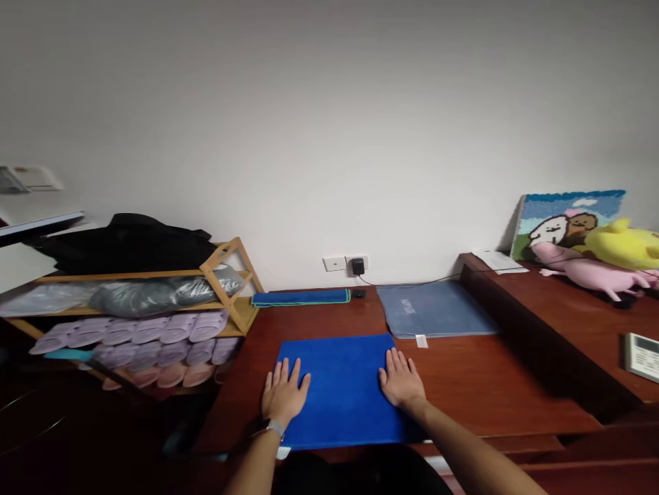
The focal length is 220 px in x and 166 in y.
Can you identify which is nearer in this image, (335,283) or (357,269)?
(357,269)

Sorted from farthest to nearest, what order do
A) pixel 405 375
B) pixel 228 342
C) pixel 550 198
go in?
pixel 228 342 > pixel 550 198 > pixel 405 375

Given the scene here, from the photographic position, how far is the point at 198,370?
99.7 centimetres

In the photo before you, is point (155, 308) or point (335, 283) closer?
point (155, 308)

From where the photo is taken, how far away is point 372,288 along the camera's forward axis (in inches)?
36.09

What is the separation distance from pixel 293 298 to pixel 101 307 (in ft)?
1.835

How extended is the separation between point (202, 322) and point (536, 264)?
121.4 centimetres

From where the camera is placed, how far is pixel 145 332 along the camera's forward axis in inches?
32.71

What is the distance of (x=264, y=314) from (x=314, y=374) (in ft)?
1.168

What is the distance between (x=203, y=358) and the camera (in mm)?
889

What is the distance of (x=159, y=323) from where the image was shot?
2.797 ft

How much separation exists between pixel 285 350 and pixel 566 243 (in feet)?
3.536

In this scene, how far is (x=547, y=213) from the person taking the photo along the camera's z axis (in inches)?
27.03

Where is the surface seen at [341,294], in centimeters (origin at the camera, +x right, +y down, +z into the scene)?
(4.9, 25.1, 88.8)

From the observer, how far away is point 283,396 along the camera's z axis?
522 mm

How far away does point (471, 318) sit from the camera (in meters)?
0.708

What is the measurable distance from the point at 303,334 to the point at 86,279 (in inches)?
27.58

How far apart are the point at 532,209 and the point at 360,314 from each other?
753mm

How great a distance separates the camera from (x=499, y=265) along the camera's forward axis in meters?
0.754

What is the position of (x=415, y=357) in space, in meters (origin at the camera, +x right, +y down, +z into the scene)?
(0.248, 0.415, 0.619)

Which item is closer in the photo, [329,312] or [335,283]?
[329,312]

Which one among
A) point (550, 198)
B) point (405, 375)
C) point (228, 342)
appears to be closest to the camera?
point (405, 375)

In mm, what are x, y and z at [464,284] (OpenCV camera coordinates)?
(567, 203, 888)
